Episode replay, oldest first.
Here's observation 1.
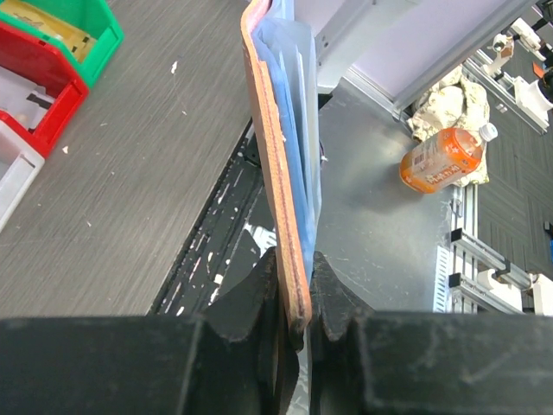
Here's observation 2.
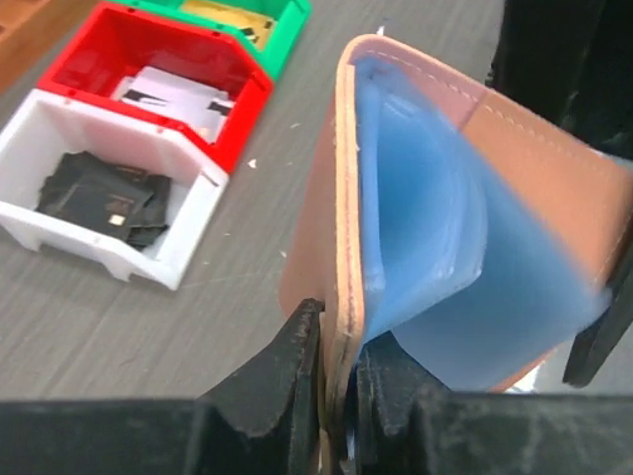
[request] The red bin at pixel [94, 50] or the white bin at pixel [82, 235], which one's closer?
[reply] Looking at the white bin at pixel [82, 235] and the red bin at pixel [94, 50], the camera sits closer to the white bin.
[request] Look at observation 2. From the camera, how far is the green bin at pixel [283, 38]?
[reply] The range from the camera to the green bin at pixel [283, 38] is 58.2 cm.
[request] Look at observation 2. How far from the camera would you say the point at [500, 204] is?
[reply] The depth of the point at [500, 204] is 12.6 cm.
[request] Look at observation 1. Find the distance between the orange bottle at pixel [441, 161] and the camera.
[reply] The distance between the lens and the orange bottle at pixel [441, 161] is 71.1 cm.
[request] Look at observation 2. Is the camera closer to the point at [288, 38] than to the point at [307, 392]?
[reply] No.
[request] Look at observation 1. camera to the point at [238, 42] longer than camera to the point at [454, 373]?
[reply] Yes.
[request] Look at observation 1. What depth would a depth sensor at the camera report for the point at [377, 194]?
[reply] The point at [377, 194] appears at a camera distance of 74.7 cm.
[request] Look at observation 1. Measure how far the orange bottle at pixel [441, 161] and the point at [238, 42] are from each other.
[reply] Straight-line distance, the orange bottle at pixel [441, 161] to the point at [238, 42]: 45.7 cm.
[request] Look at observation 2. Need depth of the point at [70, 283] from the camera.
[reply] The point at [70, 283] appears at a camera distance of 49.1 cm.
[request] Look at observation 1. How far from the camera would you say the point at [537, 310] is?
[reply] The distance from the camera to the point at [537, 310] comes out to 80.2 cm.
